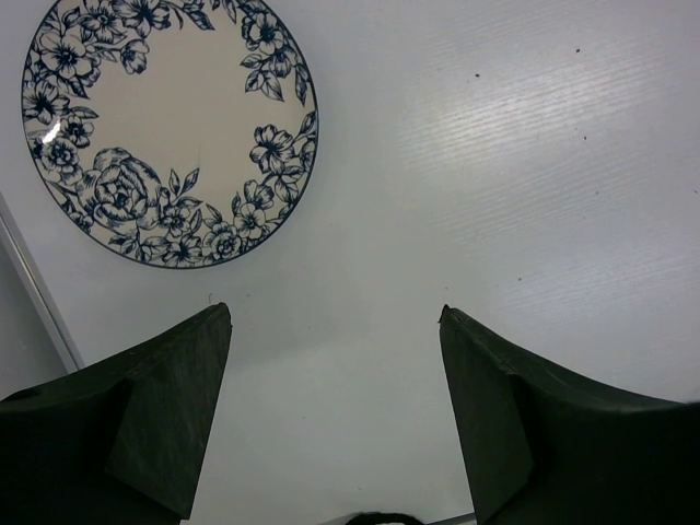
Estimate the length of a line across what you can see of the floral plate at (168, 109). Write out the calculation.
Physical span ≈ 21.6 cm
Edge pixels: (26, 133), (316, 133)
Span in pixels = 316 - 26 = 290 px
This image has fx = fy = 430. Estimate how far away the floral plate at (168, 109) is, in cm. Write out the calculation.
Distance = focal length × physical span / span in pixels = 430 × 21.6 / 290 = 32.0 cm
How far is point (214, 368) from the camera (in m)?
0.133
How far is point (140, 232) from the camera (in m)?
0.339
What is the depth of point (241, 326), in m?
0.367
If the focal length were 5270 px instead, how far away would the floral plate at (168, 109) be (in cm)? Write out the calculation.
Distance = focal length × physical span / span in pixels = 5270 × 21.6 / 290 = 392.5 cm
